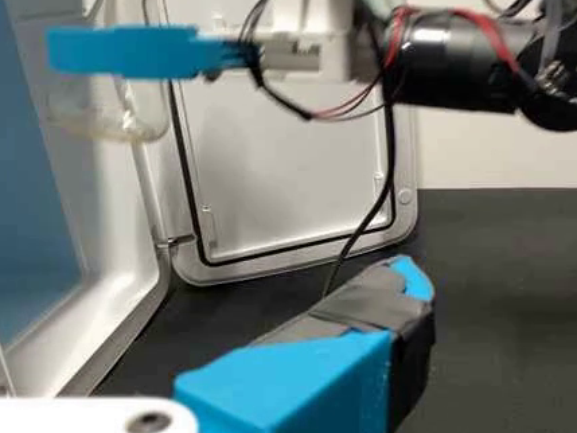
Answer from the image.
What's farther from the viewpoint: the spot at (x=405, y=248) or the spot at (x=11, y=58)?
=> The spot at (x=405, y=248).
How far from the camera would you say the spot at (x=88, y=195) is?
=> 54.1 centimetres.
what is distance between the spot at (x=31, y=23) and the spot at (x=405, y=248)
=> 39.7 centimetres.
Is the spot at (x=31, y=23) more than 95 centimetres from where the picture was taken? True or false?
=> False.
From where this photo was taken, how far away is the spot at (x=43, y=78)?
=> 50.6 centimetres.
Is the spot at (x=447, y=197) at less than 60 centimetres from the camera? True or false?
=> False.
Is it more than 40 centimetres from the camera to the spot at (x=137, y=225)? True or false?
=> True.
